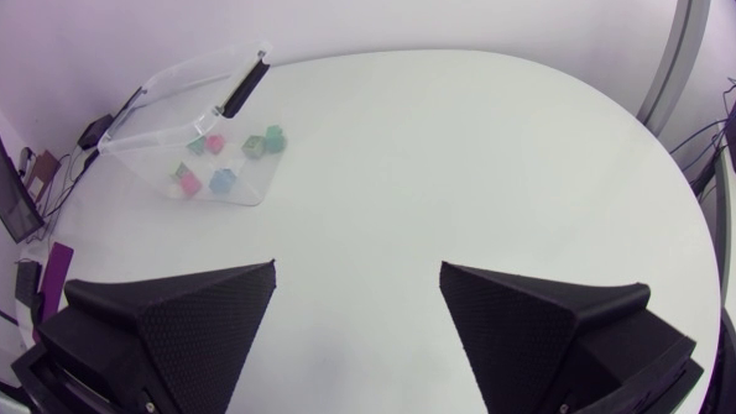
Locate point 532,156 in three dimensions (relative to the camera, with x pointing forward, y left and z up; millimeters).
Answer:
(357, -241, 72)

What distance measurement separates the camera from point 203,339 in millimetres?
56

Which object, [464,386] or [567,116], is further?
[567,116]

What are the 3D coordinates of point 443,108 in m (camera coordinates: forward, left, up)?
(0.436, -0.126, 0.163)

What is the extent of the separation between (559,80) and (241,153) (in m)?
0.61

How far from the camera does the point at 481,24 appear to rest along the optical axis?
0.49 meters

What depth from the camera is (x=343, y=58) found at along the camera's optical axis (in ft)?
1.90

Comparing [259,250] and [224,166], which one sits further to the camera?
[259,250]

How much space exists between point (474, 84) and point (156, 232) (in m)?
0.64

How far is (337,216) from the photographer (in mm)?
356

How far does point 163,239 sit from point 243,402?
299 mm

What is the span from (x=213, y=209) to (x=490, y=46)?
2.182 feet

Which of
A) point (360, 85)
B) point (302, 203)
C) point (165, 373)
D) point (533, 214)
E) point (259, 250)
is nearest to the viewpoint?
point (165, 373)

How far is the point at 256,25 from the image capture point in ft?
1.73

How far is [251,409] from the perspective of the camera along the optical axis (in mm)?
235

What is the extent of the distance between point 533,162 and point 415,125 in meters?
0.19

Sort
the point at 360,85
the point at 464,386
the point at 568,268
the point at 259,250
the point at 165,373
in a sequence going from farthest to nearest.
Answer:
the point at 360,85 > the point at 259,250 > the point at 568,268 > the point at 464,386 > the point at 165,373

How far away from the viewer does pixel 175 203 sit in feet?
1.39

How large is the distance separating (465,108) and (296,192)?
30.4 centimetres

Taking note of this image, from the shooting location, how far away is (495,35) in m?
0.51

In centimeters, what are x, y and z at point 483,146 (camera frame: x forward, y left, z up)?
(38.0, -16.8, 8.7)

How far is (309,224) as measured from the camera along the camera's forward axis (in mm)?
356

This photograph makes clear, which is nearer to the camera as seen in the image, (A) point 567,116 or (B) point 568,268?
(B) point 568,268
